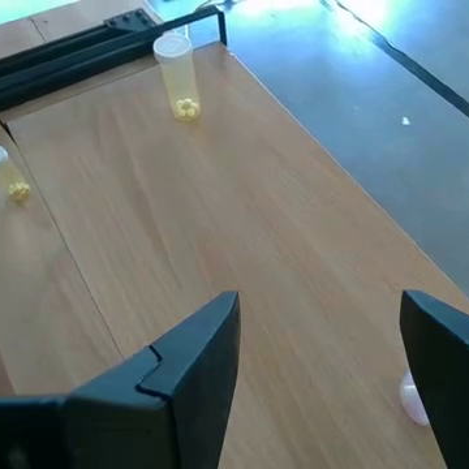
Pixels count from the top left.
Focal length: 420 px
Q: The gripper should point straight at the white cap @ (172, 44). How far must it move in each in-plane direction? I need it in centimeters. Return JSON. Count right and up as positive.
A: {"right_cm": -9.1, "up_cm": 7.8}
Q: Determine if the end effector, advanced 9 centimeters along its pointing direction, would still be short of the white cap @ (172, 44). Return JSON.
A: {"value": true}
